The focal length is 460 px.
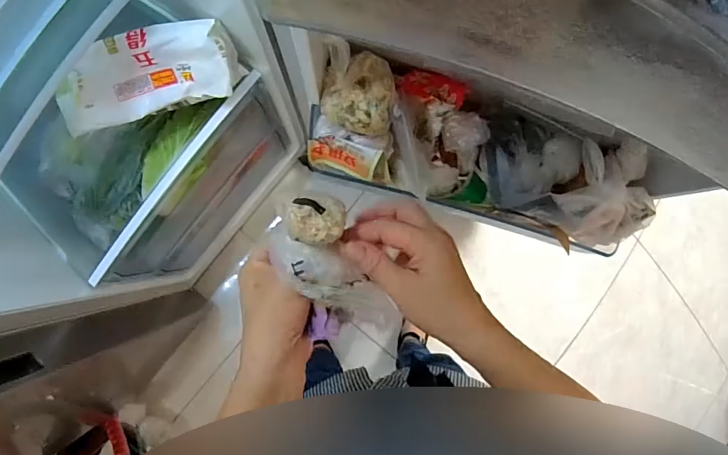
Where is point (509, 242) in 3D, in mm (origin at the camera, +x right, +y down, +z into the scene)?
(439, 39, 1329)

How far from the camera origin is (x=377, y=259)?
1.082ft

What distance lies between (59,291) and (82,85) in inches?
13.13

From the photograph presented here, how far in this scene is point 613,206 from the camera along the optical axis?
431 millimetres

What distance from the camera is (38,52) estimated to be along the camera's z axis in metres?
0.695

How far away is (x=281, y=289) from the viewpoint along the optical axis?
32.4 centimetres

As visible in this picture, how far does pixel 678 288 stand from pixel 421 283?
1639 mm

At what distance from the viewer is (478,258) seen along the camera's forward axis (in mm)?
1341

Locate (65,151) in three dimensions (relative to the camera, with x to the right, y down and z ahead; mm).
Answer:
(-592, -167, 773)

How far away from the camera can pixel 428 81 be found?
51.2 centimetres

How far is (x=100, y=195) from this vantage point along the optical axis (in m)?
0.743

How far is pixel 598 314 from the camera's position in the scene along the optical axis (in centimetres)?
138.9

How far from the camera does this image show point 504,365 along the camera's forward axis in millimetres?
318

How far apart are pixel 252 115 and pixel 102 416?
1046mm

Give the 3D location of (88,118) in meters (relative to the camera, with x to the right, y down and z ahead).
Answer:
(-0.376, -0.160, 0.541)
